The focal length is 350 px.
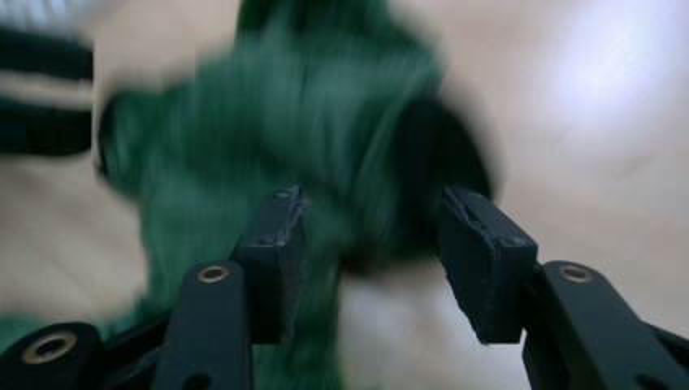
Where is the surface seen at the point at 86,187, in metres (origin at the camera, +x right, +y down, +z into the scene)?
(-0.130, -0.004, 0.177)

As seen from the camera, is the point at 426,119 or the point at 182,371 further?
the point at 426,119

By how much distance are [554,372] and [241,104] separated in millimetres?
128

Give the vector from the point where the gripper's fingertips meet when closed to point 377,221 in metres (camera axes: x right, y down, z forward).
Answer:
(0.004, 0.003, 0.017)

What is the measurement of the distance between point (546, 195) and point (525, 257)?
9.4 cm

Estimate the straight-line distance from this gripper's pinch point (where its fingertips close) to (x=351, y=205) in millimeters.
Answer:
11

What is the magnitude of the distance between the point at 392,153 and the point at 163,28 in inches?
7.78

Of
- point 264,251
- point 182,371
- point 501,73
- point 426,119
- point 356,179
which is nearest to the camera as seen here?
point 182,371

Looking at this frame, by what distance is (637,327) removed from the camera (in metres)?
0.05

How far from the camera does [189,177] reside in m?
0.14

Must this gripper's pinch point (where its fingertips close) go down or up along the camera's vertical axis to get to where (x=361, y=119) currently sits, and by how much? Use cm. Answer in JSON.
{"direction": "up", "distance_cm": 3.4}

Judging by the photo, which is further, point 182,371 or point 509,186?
point 509,186

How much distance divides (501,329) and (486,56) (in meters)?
0.16

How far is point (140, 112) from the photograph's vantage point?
0.15 m

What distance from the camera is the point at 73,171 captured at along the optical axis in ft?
0.60

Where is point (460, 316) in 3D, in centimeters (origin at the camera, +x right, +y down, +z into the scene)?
(4.3, 4.5, 12.9)

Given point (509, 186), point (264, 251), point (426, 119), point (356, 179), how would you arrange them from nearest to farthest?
point (264, 251)
point (426, 119)
point (356, 179)
point (509, 186)

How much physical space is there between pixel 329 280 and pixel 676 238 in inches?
5.23

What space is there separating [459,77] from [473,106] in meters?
0.02

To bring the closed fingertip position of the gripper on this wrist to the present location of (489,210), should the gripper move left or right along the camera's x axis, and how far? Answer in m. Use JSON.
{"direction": "right", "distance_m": 0.026}

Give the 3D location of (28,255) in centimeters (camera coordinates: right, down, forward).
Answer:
(-14.6, 2.8, 16.2)

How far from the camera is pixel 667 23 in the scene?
0.605 ft

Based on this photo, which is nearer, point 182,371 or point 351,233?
point 182,371

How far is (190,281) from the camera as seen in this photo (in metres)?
0.07

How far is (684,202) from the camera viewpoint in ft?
0.46

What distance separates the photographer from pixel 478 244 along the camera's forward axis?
0.247 feet

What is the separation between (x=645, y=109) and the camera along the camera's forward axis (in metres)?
0.16
